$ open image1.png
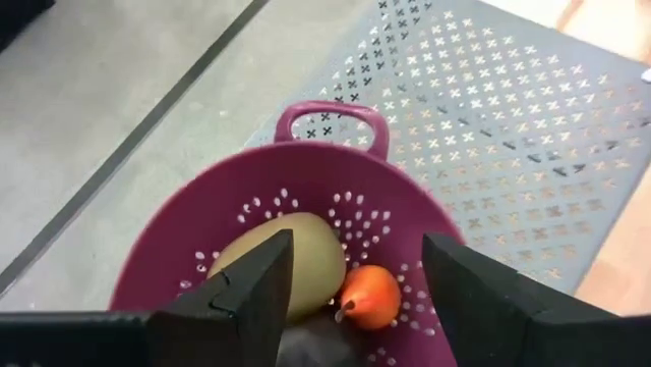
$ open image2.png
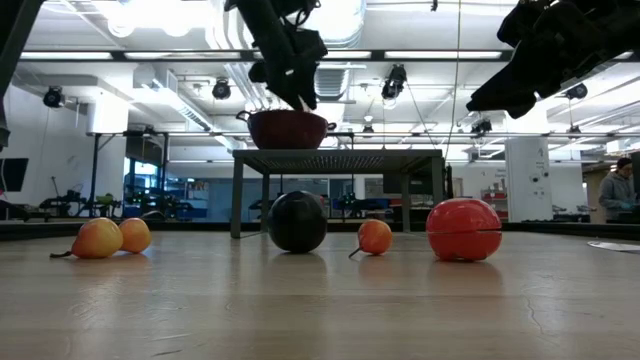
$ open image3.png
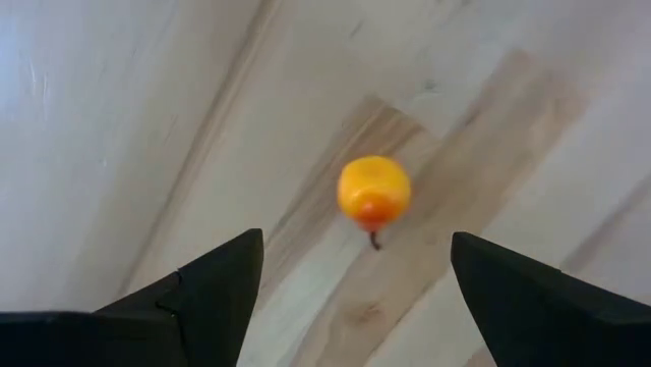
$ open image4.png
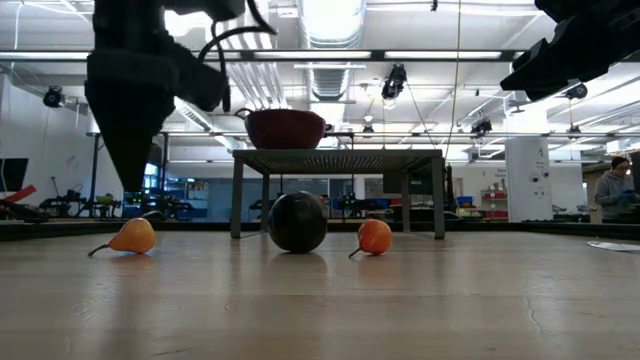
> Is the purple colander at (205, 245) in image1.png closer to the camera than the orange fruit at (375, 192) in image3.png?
no
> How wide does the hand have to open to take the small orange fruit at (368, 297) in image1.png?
around 1.3in
